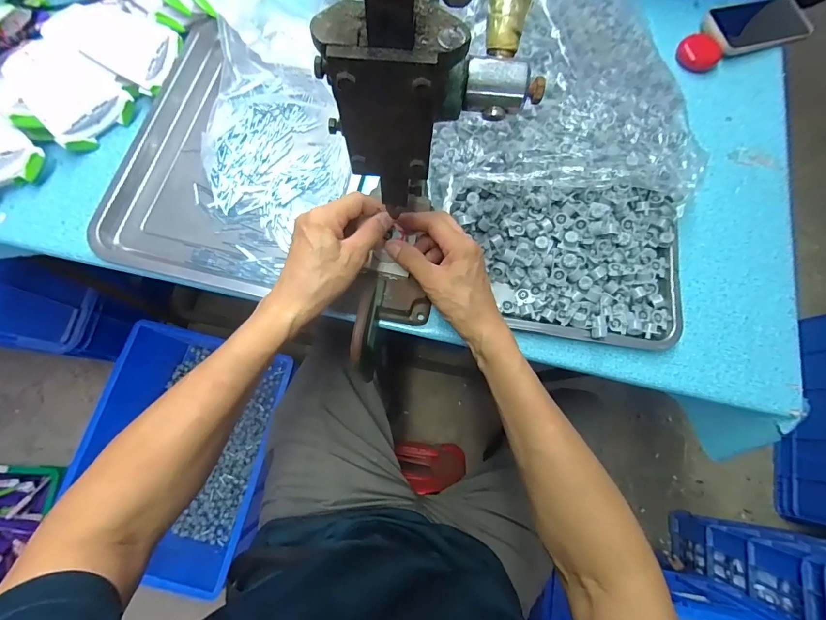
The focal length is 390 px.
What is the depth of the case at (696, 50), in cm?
55.9
